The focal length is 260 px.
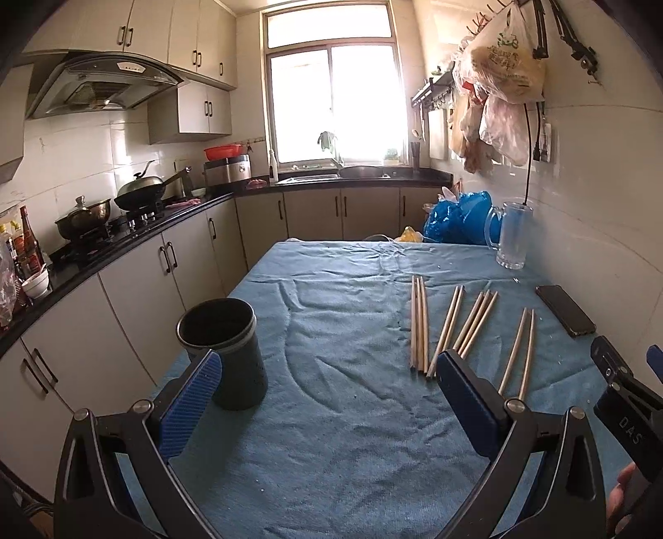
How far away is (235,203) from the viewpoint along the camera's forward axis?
1.617m

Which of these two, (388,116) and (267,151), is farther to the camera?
(267,151)

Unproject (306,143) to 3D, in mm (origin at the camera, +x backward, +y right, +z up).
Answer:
(-1998, -203, 1166)

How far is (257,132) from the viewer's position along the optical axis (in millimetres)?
1885

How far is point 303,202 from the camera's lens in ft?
5.198

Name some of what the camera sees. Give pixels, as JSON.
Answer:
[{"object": "dark holder", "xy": [224, 353]}, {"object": "range hood", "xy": [129, 66]}]

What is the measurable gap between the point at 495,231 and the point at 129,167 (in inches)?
77.38

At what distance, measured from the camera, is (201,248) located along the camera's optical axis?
1270 mm

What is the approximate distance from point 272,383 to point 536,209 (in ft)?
2.824

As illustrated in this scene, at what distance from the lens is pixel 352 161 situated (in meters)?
1.997

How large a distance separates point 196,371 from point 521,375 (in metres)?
0.351

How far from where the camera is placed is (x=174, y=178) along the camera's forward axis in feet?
3.414

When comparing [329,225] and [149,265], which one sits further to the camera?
[329,225]

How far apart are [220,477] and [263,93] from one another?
2395mm

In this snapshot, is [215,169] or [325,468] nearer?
[325,468]

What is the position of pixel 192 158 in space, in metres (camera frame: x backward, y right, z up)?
(-1.764, -1.166, 1.009)

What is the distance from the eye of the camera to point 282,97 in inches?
71.80

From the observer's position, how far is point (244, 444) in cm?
20.1
